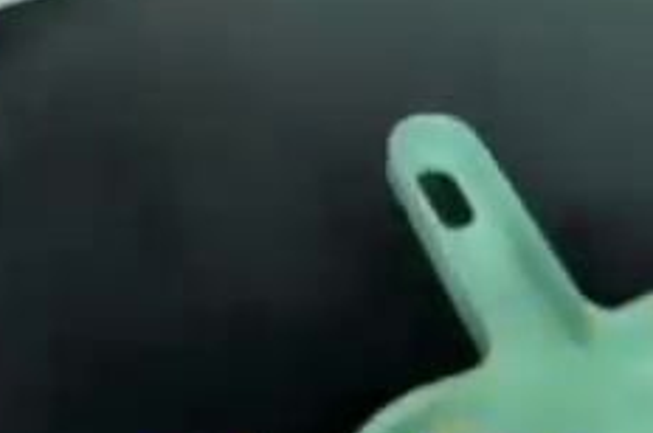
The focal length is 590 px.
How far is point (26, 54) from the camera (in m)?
0.31
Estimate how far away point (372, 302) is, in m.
0.18
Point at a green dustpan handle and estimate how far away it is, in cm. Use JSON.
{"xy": [516, 299], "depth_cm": 14.8}
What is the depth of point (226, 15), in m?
0.35
